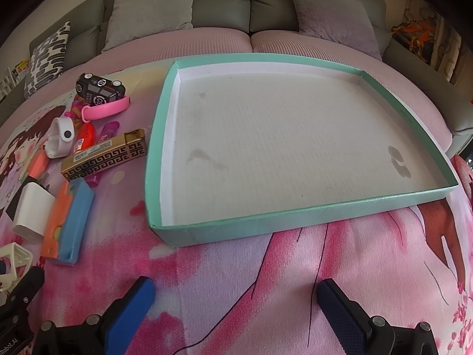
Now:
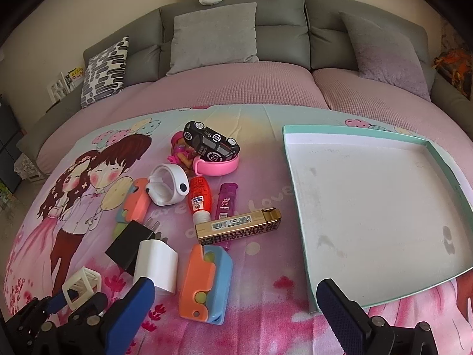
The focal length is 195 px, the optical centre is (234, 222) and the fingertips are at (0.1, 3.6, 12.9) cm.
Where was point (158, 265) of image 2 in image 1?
[28, 207]
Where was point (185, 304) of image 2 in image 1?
[45, 243]
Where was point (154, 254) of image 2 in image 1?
[25, 197]
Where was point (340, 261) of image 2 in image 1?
[217, 174]
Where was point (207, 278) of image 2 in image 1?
[63, 211]
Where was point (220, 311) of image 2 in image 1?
[70, 246]
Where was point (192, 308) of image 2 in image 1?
[48, 245]
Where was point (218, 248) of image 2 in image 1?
[79, 179]
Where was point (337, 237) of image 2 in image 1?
[217, 149]
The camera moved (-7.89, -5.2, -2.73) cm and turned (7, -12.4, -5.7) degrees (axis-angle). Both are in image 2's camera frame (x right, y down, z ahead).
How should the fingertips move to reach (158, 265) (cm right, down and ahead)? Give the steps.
Match in image 1: (28, 207)
Lens distortion: too large to triangulate
Depth by eye ≈ 15.4 cm
Right of the camera ≈ -6.4 cm
Down from the camera ≈ 3.7 cm
From the fingertips = (right, down, depth) − fingertips = (-6.4, 3.7, 15.4) − (0.1, 3.6, 12.9) = (-6.5, 0.1, 2.5) cm
Between the fingers? no
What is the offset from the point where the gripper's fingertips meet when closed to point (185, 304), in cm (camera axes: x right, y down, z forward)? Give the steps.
Match in image 1: (45, 243)
Lens distortion: too large to triangulate
Depth by eye ≈ 14.7 cm
Right of the camera ≈ -4.0 cm
Down from the camera ≈ 6.7 cm
From the fingertips = (right, down, depth) − fingertips = (-4.0, 6.7, 14.7) − (0.1, 3.6, 12.9) = (-4.1, 3.1, 1.8) cm
Between the fingers? no
